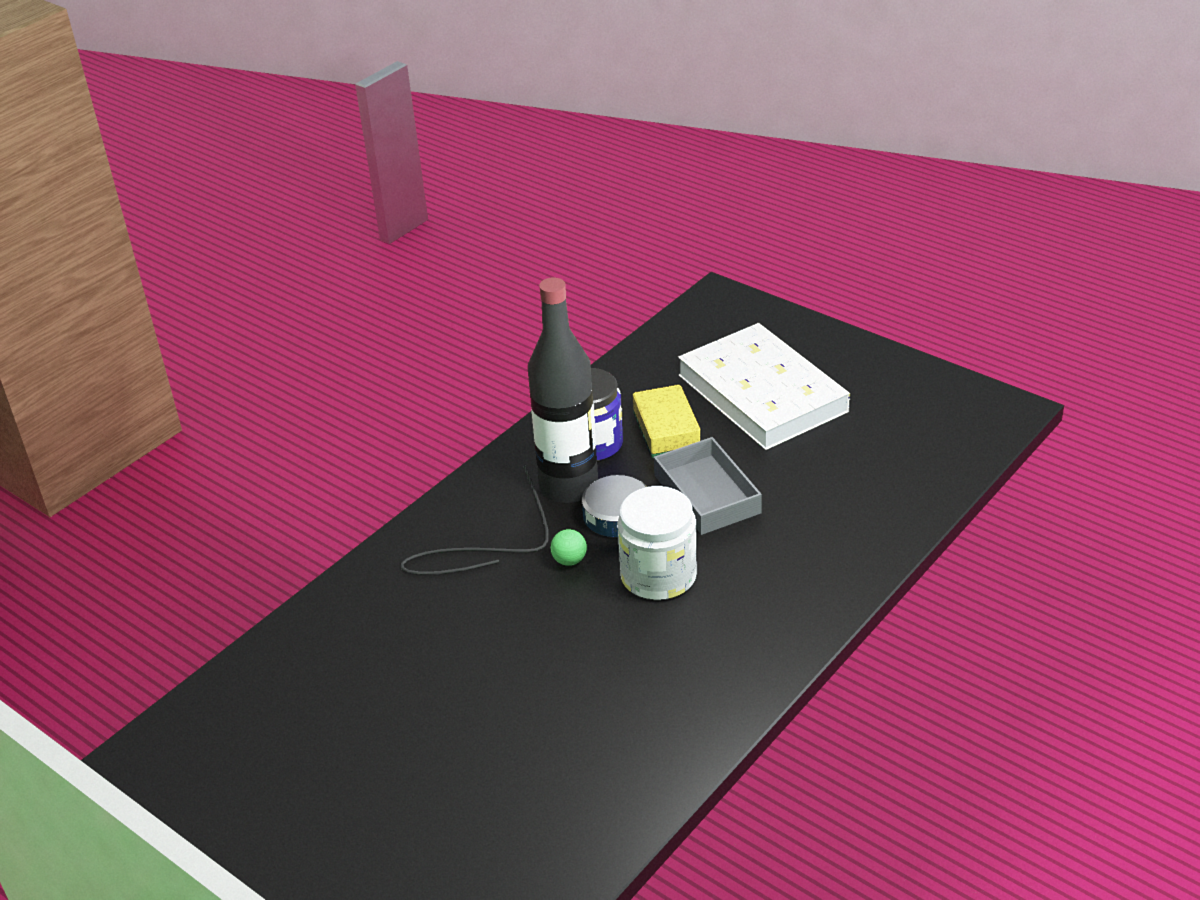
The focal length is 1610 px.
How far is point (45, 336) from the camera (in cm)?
328.0
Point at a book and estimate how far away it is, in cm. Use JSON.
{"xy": [763, 385], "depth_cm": 213.1}
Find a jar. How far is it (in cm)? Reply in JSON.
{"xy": [657, 543], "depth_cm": 181.6}
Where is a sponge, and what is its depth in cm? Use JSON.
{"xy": [665, 419], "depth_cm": 208.1}
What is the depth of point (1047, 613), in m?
3.100
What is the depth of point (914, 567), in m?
1.895
